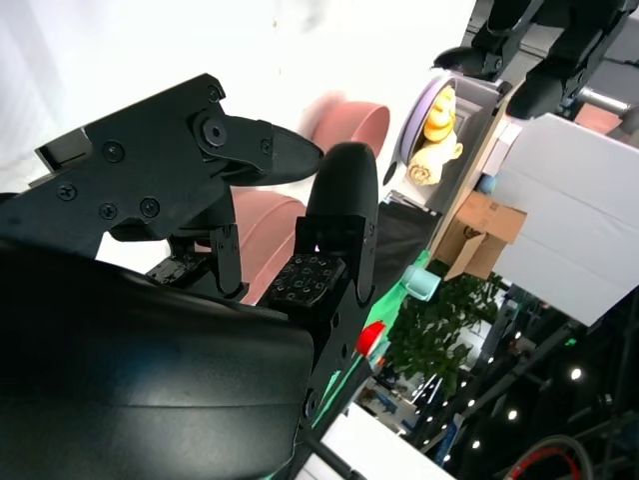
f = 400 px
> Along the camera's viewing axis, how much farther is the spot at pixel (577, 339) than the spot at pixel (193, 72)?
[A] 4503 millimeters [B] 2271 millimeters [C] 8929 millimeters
A
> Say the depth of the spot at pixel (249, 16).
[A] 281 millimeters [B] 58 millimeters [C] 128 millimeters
A
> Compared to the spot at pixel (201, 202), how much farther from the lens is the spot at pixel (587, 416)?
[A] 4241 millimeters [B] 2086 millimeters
A
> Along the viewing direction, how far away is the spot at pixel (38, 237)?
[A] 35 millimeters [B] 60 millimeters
B
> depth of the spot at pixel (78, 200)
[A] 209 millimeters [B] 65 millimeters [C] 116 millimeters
B
